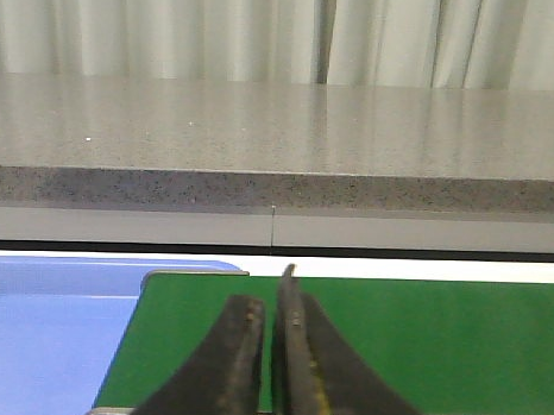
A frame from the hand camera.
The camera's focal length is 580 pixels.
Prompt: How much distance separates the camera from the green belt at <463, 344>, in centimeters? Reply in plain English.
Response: The green belt at <463, 344> has a depth from the camera of 36.9 centimeters.

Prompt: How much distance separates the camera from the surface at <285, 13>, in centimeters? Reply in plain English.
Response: The surface at <285, 13> has a depth from the camera of 101.7 centimeters.

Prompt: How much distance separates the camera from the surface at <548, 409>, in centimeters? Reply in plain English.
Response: The surface at <548, 409> has a depth from the camera of 31.3 centimeters.

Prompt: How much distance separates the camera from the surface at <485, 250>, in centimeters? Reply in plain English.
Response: The surface at <485, 250> has a depth from the camera of 63.4 centimeters.

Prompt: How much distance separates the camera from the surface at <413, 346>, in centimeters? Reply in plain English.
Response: The surface at <413, 346> has a depth from the camera of 36.5 centimeters.

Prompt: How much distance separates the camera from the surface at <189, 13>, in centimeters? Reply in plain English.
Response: The surface at <189, 13> has a depth from the camera of 101.7 centimeters.

